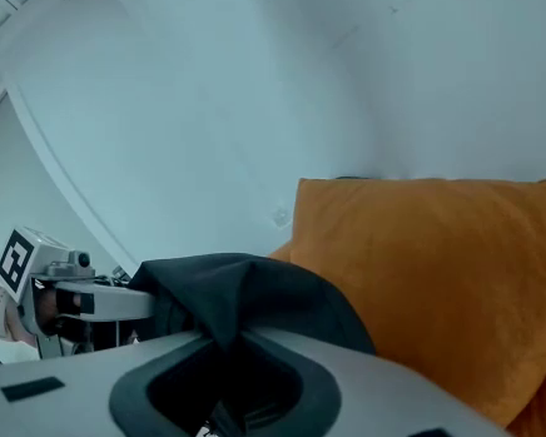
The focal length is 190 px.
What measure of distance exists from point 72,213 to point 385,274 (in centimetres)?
148.5

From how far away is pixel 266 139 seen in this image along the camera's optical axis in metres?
0.720

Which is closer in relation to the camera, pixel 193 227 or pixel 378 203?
pixel 378 203

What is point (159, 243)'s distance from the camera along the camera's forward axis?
0.962m

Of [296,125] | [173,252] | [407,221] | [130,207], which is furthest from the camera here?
[173,252]

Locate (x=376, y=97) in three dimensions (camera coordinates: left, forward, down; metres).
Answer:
(-0.181, 0.280, -0.202)

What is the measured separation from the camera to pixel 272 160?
794mm

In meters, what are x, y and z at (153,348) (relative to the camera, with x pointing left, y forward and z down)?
(0.052, 0.064, 0.060)

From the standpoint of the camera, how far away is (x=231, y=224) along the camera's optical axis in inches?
42.01

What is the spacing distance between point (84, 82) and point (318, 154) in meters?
1.298

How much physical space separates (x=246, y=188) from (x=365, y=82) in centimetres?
82.0

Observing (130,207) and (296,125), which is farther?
(130,207)

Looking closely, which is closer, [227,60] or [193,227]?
[227,60]

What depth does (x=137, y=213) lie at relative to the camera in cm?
87.9

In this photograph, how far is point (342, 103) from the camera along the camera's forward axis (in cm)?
35.0

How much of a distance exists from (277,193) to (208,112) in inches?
22.02

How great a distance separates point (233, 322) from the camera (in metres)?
0.093

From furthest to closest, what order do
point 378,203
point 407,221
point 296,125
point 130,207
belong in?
point 130,207, point 296,125, point 378,203, point 407,221

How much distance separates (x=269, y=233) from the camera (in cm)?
114.2

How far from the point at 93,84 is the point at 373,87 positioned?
1.303m

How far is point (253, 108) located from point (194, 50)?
451mm

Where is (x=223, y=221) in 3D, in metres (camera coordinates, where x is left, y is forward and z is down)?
(0.280, 1.049, 0.014)

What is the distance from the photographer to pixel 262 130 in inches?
27.54
